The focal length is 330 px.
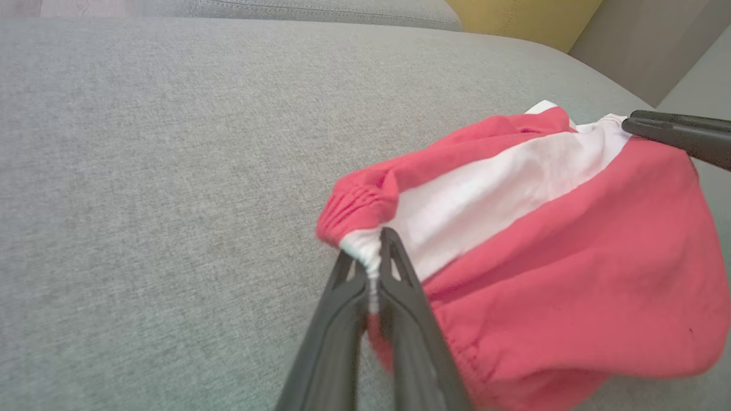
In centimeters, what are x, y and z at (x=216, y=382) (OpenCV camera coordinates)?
(-5.0, 5.9, 10.9)

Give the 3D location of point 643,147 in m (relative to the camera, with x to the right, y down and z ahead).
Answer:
(0.192, -0.040, 0.222)

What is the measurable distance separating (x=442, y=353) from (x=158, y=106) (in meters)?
0.197

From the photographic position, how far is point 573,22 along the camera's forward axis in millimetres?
744

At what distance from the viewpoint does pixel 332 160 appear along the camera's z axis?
19.0 centimetres

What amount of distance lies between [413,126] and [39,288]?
0.208 m

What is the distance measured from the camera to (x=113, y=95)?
0.604ft

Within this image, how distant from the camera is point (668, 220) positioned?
7.08 inches

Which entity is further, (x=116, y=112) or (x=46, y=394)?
(x=116, y=112)

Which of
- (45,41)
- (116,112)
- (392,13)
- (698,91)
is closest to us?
(116,112)

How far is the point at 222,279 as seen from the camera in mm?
131

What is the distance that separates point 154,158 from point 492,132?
0.581 feet

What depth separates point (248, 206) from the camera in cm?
15.6

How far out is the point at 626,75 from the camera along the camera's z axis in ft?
2.495

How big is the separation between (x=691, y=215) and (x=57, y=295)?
0.312 metres

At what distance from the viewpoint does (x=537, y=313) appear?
120 millimetres

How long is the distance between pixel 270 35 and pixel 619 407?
1.145 ft

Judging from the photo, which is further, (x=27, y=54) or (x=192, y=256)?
(x=27, y=54)

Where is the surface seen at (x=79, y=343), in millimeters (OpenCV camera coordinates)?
(-93, 45, 106)

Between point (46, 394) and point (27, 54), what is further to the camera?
point (27, 54)

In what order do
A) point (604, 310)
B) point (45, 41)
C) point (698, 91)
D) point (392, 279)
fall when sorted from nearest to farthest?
1. point (392, 279)
2. point (604, 310)
3. point (45, 41)
4. point (698, 91)

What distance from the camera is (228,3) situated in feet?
1.466

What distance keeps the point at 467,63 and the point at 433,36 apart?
7.9cm
